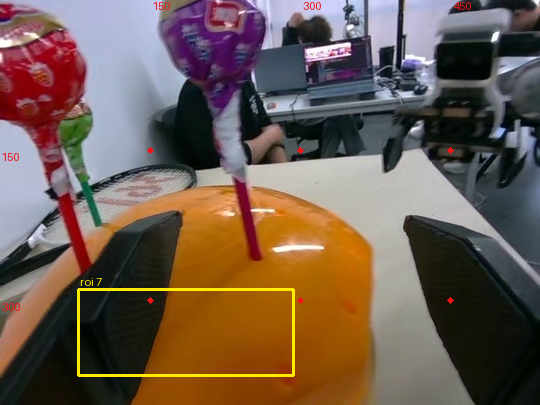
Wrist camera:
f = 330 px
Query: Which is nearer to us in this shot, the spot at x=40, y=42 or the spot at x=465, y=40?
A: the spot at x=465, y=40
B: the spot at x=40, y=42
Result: B
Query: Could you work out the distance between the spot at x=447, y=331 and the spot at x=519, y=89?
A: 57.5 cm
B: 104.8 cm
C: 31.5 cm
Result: C
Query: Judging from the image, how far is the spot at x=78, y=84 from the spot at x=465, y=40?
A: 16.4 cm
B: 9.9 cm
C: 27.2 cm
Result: C
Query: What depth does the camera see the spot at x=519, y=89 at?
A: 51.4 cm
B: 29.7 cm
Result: B
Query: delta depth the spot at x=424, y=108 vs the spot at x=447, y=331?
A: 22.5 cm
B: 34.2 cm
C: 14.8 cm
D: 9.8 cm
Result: A
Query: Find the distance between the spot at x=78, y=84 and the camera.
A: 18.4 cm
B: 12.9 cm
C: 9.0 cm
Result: B
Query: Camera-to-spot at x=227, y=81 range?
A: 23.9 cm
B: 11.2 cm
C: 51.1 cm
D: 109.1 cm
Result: B
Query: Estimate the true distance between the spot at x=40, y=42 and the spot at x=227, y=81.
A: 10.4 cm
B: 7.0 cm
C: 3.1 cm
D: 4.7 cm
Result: B
